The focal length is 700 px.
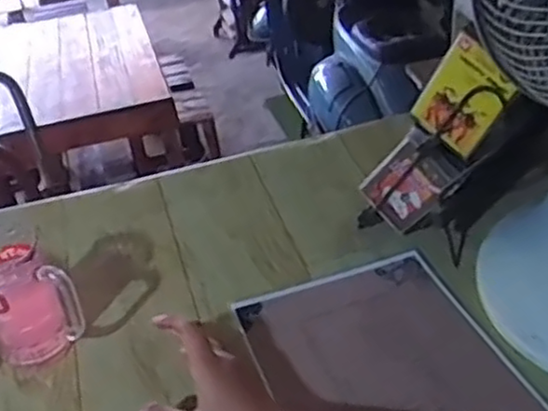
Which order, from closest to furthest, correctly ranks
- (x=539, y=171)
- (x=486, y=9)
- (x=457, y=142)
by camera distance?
(x=486, y=9) → (x=457, y=142) → (x=539, y=171)

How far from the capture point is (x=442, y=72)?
24.53 inches

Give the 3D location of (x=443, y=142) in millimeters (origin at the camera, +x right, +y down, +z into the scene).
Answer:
(160, -60, 666)

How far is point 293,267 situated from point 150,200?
0.754ft

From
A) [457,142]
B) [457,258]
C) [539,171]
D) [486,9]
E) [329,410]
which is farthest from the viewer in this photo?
[539,171]

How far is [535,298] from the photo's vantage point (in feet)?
2.12

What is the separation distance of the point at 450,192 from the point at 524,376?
190 mm

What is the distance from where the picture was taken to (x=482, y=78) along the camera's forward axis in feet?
1.96

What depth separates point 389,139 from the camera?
90.1cm

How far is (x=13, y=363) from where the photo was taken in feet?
2.18

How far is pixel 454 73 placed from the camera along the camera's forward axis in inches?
24.13

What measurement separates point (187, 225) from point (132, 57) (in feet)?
6.88

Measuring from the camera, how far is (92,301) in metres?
0.75

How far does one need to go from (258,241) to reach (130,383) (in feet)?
0.75

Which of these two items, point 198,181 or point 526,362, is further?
point 198,181

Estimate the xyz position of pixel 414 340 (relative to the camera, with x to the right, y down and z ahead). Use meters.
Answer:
(0.133, 0.128, 0.658)

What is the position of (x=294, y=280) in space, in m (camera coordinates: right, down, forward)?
(0.021, 0.081, 0.745)

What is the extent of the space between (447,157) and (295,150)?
269 mm

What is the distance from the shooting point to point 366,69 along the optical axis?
8.311ft

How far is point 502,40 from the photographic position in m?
0.45

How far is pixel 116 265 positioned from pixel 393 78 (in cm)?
184.8

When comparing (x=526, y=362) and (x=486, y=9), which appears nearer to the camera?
(x=486, y=9)

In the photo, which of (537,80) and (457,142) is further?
(457,142)
